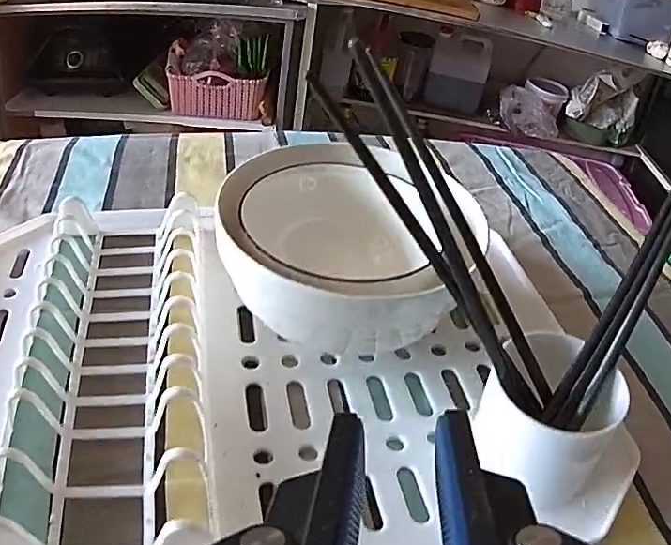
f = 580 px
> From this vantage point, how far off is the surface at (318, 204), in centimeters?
Approx. 33.5 cm.
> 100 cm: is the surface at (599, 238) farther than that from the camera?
No.
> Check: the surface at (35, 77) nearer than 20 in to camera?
No.
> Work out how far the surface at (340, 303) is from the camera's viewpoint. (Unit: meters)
Approx. 0.250 m.
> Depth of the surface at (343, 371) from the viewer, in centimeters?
Approx. 30.5 cm.
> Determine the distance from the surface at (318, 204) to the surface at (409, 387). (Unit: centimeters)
Approx. 11.8 cm.
